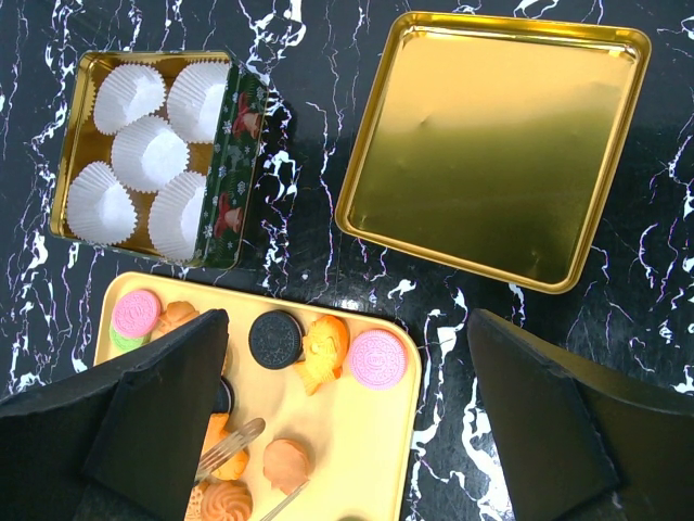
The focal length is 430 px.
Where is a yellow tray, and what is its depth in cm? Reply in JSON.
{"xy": [355, 428], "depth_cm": 32.0}
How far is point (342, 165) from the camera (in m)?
0.341
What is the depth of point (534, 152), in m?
0.290
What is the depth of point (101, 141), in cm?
39.3
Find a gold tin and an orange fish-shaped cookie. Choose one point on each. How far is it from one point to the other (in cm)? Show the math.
Gold tin: pixel (495, 124), depth ~ 30.0 cm
Orange fish-shaped cookie: pixel (326, 341), depth ~ 31.6 cm
Offset across the image ~ 19.7 cm
Depth offset = 31.6 - 30.0 = 1.6 cm
Straight-line distance = sqrt(offset across the image**2 + depth offset**2) = sqrt(19.7**2 + 1.6**2) = 19.8 cm
